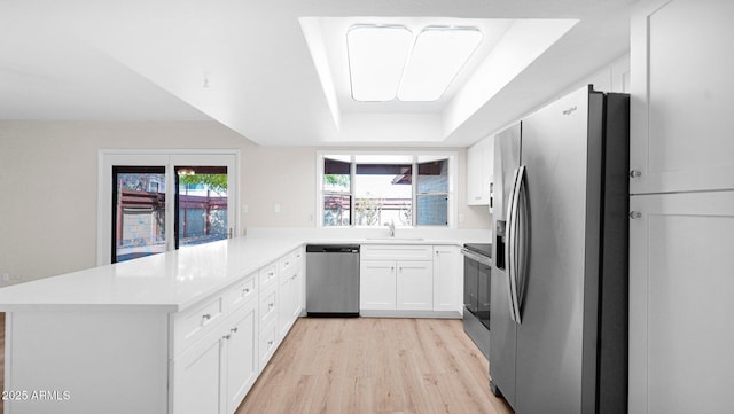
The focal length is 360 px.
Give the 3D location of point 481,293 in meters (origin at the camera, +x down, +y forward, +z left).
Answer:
(0.73, 3.08, -0.97)

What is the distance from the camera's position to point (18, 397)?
4.43 ft

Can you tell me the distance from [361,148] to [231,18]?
3.10 metres

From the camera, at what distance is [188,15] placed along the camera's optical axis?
1.58m

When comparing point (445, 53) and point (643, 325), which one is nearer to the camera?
point (643, 325)

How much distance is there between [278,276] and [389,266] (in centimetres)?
154

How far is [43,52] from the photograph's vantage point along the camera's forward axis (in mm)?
2625

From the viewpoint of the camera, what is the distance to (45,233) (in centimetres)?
458

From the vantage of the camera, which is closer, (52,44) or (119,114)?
(52,44)

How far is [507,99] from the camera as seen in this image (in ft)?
8.78

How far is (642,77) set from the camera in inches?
54.9

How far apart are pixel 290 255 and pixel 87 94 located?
2564mm

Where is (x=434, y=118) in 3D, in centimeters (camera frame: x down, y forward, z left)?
(-107, 438, -81)

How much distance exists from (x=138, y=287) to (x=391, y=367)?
192 centimetres

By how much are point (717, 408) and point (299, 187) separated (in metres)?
4.19

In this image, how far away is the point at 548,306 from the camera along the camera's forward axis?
5.52 ft

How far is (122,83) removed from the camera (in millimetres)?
3281

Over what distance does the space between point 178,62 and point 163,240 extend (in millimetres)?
3300

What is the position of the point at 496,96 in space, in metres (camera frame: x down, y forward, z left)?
(-0.80, 2.63, -0.94)

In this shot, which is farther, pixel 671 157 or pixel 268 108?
pixel 268 108

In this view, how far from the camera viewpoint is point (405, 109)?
4188 mm

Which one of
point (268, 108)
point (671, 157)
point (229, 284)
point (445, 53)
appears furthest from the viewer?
point (268, 108)

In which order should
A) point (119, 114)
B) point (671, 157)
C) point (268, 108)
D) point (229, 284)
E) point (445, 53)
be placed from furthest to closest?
point (119, 114) > point (268, 108) > point (445, 53) > point (229, 284) > point (671, 157)
